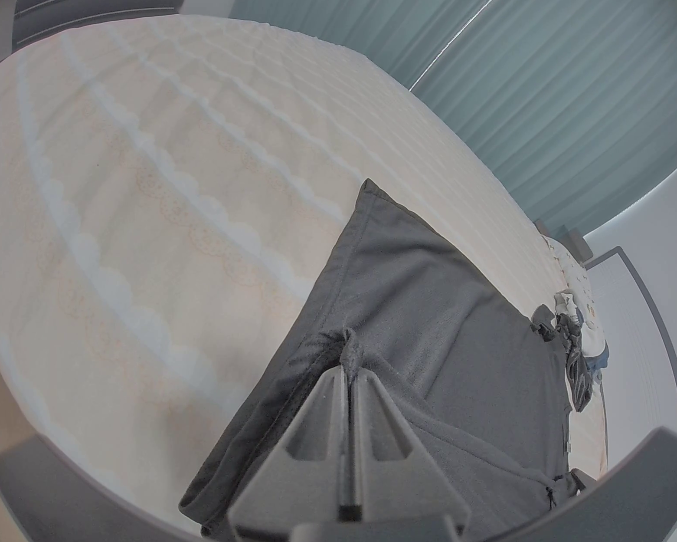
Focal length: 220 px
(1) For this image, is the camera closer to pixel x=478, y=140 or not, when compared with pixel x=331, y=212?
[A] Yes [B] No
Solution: [B]
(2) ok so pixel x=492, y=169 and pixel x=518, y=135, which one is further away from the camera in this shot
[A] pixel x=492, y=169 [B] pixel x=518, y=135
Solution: [A]
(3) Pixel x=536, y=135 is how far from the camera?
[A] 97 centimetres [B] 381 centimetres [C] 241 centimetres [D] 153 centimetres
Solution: [A]
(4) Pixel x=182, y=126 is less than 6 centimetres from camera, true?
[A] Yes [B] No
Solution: [B]
